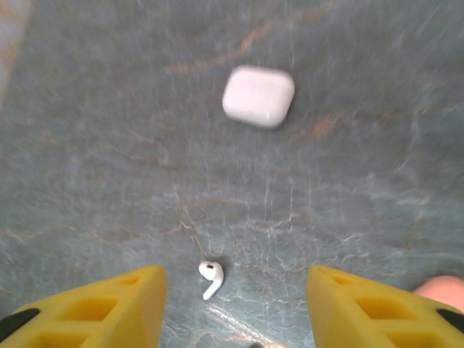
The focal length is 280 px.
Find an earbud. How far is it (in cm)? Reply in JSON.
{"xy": [212, 271], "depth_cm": 23.1}
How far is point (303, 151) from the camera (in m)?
0.223
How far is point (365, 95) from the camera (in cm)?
20.8
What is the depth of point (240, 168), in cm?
24.7
